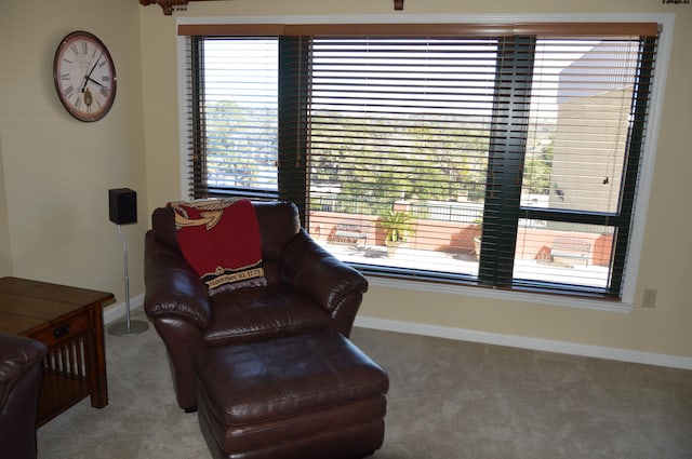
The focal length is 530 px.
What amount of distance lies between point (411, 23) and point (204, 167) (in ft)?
5.98

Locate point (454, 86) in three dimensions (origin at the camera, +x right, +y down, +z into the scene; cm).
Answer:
(71, -93, 341)

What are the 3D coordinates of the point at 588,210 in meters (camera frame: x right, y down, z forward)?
(1.54, -0.12, 3.33)

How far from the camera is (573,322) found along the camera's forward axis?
3.45 meters

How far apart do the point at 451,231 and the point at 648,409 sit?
1526 mm

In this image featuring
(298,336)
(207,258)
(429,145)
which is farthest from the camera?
(429,145)

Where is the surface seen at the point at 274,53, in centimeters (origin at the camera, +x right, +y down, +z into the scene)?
(-51, -124, 369)

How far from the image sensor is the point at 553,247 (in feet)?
11.3

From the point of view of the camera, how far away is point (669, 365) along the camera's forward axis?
131 inches

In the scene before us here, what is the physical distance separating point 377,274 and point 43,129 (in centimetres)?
230

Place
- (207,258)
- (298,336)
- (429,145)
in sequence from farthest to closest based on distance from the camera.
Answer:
(429,145) → (207,258) → (298,336)

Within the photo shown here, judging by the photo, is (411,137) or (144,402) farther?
(411,137)

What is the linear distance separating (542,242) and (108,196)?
291 centimetres

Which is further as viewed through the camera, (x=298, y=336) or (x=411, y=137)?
(x=411, y=137)

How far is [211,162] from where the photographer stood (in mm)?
3965

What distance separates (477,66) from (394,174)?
0.88m

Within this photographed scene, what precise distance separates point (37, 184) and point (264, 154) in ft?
4.79

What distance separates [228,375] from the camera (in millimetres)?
2086

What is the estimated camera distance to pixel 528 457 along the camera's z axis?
7.69 ft

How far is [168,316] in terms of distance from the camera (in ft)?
7.78

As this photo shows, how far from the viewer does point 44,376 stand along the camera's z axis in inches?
102

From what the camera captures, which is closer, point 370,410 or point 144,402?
point 370,410

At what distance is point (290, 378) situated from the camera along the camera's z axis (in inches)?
81.1
